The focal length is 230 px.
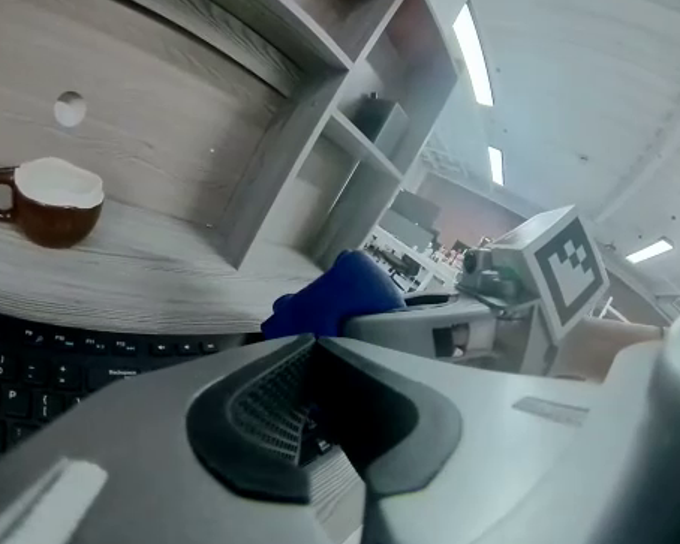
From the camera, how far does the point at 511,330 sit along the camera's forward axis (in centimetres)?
14.2

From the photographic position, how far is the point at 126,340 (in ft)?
0.379

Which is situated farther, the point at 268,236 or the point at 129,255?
the point at 268,236

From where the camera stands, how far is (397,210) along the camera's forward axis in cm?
290.5

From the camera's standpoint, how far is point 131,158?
22.3 centimetres

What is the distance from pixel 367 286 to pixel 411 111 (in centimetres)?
48.8

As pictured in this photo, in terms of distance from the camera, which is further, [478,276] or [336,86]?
[336,86]

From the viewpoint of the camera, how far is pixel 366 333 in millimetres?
157

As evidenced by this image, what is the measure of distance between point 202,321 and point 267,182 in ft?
0.704

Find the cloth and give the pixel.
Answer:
(343, 292)

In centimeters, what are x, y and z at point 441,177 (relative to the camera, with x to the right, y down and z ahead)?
(269.3, -235.9, 534.9)

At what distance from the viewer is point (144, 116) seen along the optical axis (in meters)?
0.200

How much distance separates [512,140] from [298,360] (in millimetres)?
4150

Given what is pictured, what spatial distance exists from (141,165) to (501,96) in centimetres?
347.9

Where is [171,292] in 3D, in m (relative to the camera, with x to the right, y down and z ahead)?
(-0.182, 0.030, 0.210)

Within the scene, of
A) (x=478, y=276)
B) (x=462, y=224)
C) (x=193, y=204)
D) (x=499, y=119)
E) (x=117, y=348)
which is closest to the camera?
(x=117, y=348)

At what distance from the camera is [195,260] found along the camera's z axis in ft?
0.921

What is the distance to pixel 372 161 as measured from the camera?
16.85 inches
